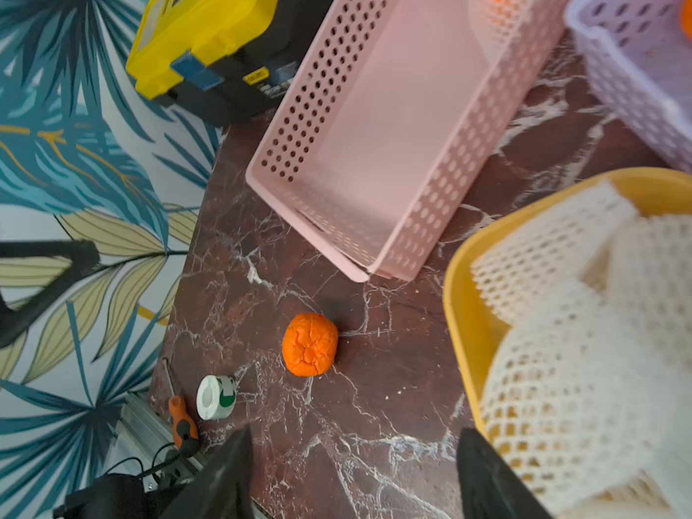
lateral correction for the orange at pixel (309, 341): left
L/R of the pink basket at pixel (435, 43) w.r.t. gripper: right
the yellow tray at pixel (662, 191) approach depth from the gripper tips: 12.9 cm
the orange at pixel (309, 341) ahead of fingertips along the gripper's axis: 21.3 cm
the pink basket at pixel (435, 43) forward offset from the gripper tips along the tool axis: 40.3 cm
